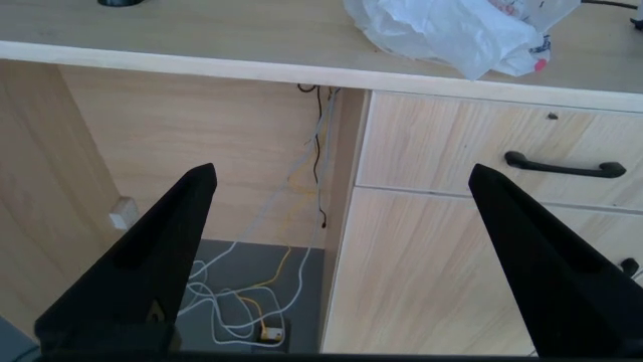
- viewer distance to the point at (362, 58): 33.7 centimeters.
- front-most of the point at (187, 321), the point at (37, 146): The point at (37, 146).
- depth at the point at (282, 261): 124.3 centimeters.
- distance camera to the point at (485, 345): 71.6 centimeters.
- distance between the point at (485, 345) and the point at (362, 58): 68.1 centimeters.
